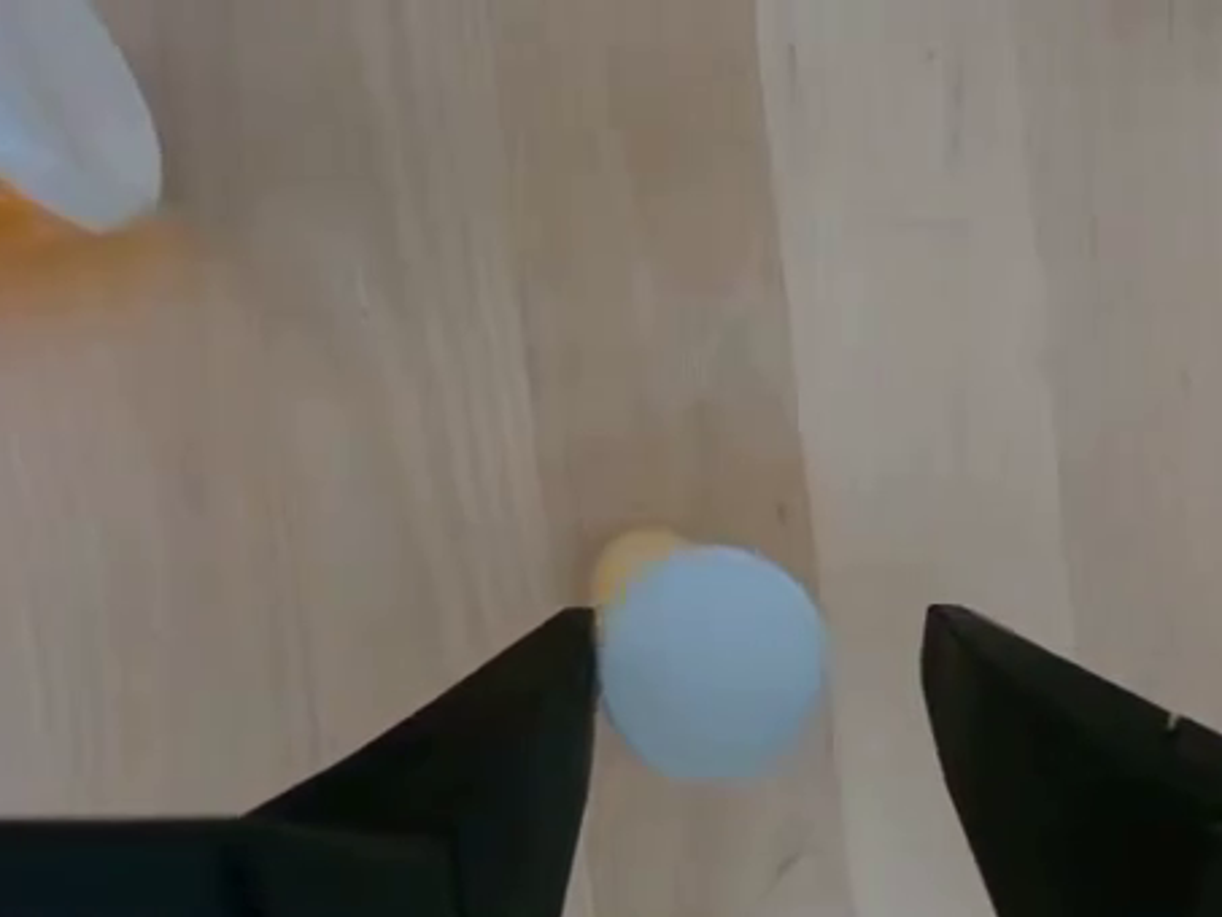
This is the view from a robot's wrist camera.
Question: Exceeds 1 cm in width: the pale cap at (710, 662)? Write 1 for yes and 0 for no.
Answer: 1

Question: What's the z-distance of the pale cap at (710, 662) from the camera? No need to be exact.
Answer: Around 4 in.

